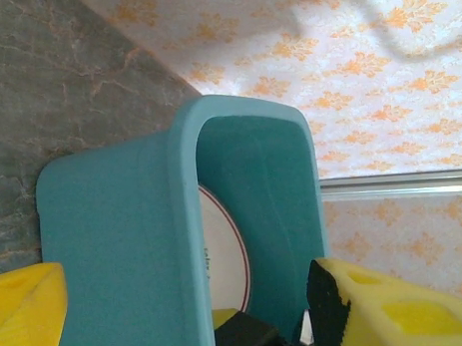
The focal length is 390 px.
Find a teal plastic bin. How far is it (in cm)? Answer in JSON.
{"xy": [120, 208], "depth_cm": 26.9}
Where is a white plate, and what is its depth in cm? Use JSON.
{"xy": [226, 255], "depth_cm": 41.3}
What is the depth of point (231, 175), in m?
0.436
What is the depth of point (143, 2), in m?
0.419
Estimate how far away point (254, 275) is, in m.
0.424
